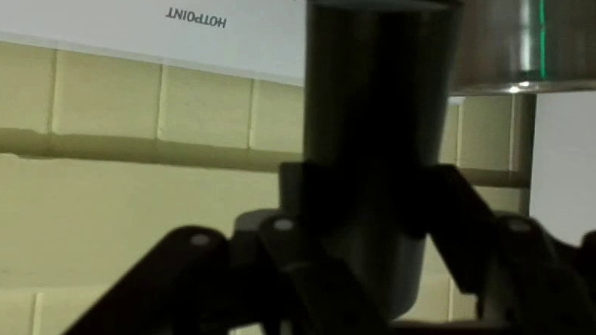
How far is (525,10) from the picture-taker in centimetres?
27.9

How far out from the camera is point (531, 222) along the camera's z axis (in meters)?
0.13

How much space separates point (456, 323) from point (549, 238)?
0.04m

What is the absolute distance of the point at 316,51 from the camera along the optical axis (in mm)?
142

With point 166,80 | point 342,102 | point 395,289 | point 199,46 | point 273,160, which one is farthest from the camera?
point 273,160

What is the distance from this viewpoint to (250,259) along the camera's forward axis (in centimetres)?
12.1

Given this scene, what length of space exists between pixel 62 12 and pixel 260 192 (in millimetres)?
215

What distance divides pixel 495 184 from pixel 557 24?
0.38 m

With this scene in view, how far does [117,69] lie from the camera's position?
0.42 meters

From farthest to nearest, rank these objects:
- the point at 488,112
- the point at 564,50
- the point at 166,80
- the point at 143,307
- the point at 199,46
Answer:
1. the point at 488,112
2. the point at 166,80
3. the point at 199,46
4. the point at 564,50
5. the point at 143,307

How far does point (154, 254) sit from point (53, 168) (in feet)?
1.03

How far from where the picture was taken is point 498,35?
28.2 centimetres

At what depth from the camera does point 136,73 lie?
431mm

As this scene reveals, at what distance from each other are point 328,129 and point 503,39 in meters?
0.17

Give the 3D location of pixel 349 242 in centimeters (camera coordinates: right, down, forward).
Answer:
(1.4, 2.0, 15.2)

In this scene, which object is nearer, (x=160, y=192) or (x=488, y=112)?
(x=160, y=192)

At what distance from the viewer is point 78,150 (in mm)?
413

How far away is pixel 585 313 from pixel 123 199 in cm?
36.8

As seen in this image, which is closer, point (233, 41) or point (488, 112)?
point (233, 41)

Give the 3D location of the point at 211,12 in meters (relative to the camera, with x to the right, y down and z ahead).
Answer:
(-0.063, -0.113, 0.393)

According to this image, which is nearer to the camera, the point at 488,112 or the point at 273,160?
the point at 273,160

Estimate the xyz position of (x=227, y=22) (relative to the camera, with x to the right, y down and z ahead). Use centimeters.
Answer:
(-5.3, -10.8, 40.2)

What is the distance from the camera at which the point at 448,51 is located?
0.14 m
